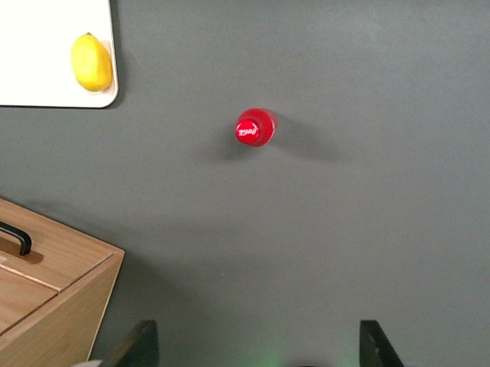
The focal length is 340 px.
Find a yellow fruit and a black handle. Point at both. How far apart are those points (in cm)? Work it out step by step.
Yellow fruit: at (91, 61), depth ~ 51.0 cm
Black handle: at (21, 235), depth ~ 50.0 cm
Gap in the image plane ~ 27.7 cm
Depth gap = 51.0 - 50.0 = 1.0 cm
Straight-line distance = sqrt(gap in the image plane**2 + depth gap**2) = sqrt(27.7**2 + 1.0**2) = 27.7 cm
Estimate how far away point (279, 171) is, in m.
0.597
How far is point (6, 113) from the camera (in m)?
0.581
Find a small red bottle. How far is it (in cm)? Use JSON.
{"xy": [256, 127], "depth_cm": 39.1}
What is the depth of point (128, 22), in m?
0.537
